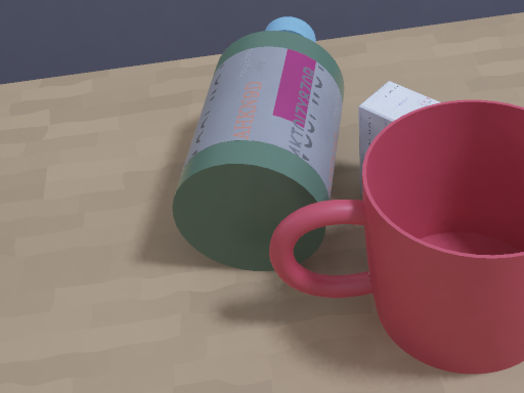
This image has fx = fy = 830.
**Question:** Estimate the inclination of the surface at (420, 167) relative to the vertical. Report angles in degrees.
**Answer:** 3

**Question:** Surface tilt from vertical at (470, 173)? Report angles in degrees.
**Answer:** 3

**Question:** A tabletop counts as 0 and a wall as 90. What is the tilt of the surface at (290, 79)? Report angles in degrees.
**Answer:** 23

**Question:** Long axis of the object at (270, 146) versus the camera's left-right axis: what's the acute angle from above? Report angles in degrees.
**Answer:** 81

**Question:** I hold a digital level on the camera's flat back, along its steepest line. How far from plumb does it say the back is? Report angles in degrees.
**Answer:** 44

